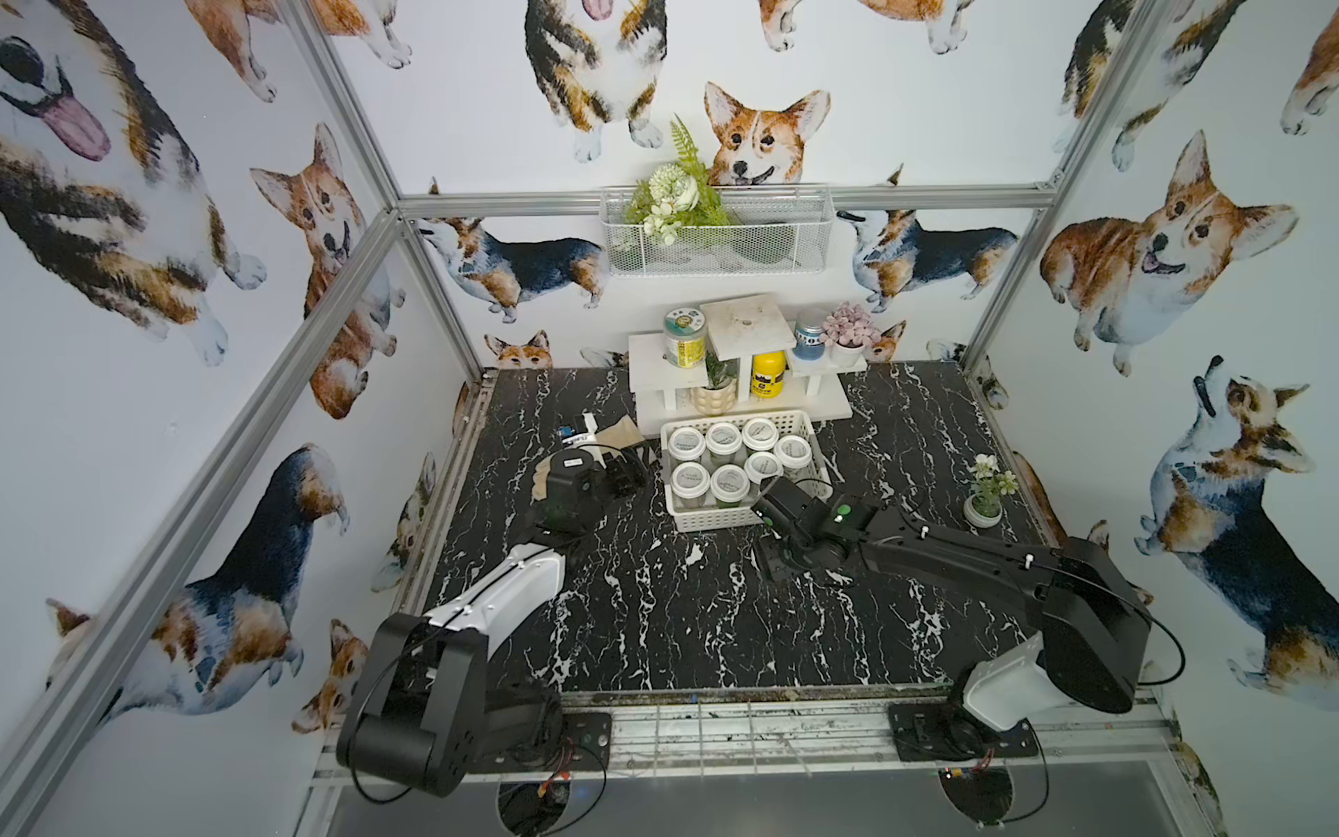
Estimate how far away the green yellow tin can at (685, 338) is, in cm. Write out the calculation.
Endpoints: (685, 307), (685, 368)
Physical size ≈ 11.6 cm
Size in pixels = 368 - 307 = 61 px
Focal length ≈ 520 px
Depth = focal length * physical size / size in pixels = 520 * 11.6 / 61 = 98.9 cm
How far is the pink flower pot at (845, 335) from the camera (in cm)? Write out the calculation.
Endpoints: (826, 316), (864, 354)
Physical size ≈ 9.9 cm
Size in pixels = sqrt((864 - 826)^2 + (354 - 316)^2) = 54 px
Depth = focal length * physical size / size in pixels = 520 * 9.9 / 54 = 95.3 cm
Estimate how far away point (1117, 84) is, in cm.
80.2
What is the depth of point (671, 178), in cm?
80.8
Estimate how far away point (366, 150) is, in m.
0.847
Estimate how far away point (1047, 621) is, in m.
0.434
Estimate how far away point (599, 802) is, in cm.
69.4
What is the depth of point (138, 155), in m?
0.512
